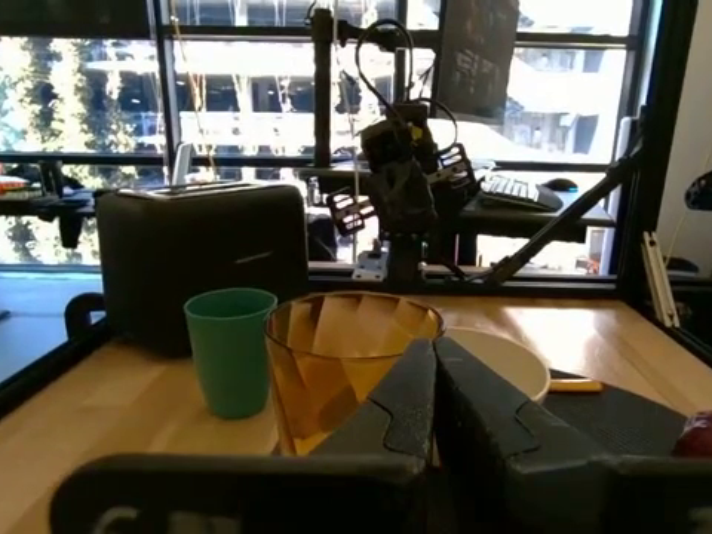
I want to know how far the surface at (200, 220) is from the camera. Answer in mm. 530 millimetres.
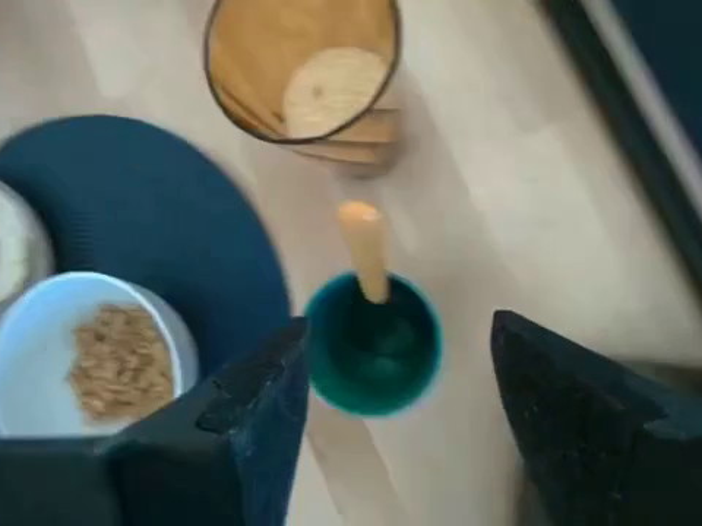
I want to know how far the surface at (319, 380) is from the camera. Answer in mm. 255 millimetres.
